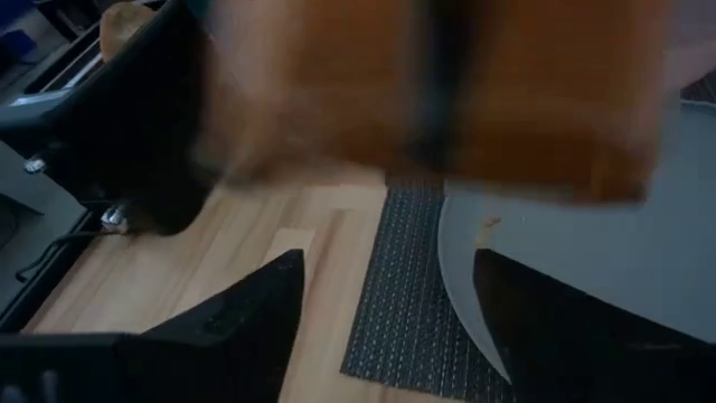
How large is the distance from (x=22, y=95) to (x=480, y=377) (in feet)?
1.473

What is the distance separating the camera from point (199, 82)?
0.415 m

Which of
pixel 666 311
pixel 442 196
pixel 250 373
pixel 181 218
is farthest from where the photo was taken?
pixel 181 218

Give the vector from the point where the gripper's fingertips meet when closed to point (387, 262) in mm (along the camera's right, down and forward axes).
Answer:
(12, 28, 193)

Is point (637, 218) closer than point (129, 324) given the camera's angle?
Yes

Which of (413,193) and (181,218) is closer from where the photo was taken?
(413,193)

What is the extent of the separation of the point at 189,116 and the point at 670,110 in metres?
0.461

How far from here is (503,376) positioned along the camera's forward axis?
0.228m

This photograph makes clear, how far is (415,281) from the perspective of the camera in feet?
0.935

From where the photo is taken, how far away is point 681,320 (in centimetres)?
21.9

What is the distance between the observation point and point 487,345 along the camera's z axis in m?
0.227

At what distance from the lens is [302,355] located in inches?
10.70

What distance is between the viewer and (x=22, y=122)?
293mm

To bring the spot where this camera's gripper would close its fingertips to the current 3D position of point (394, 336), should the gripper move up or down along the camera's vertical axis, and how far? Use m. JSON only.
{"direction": "down", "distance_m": 0.076}

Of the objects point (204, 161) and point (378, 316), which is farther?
point (204, 161)

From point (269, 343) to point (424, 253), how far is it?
0.766 feet

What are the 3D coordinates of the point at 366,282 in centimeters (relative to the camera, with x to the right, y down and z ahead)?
(0.5, 6.3, 29.7)

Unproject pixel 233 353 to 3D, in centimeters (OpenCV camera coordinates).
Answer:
(-2.1, 2.4, 6.0)

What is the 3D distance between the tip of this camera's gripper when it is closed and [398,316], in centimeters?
17.5

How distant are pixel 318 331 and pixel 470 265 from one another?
0.418 feet

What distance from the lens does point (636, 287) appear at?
9.34 inches

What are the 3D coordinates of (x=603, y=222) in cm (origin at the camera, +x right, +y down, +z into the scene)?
(18.3, 1.2, 27.0)

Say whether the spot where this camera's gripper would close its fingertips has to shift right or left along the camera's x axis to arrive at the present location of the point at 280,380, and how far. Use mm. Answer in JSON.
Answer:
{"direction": "left", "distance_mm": 29}

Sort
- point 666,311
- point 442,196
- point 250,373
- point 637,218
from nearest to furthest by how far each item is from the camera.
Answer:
point 250,373, point 666,311, point 637,218, point 442,196

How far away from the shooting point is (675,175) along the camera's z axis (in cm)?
27.4

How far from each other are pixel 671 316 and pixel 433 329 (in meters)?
0.147

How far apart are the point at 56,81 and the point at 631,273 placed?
0.523 metres
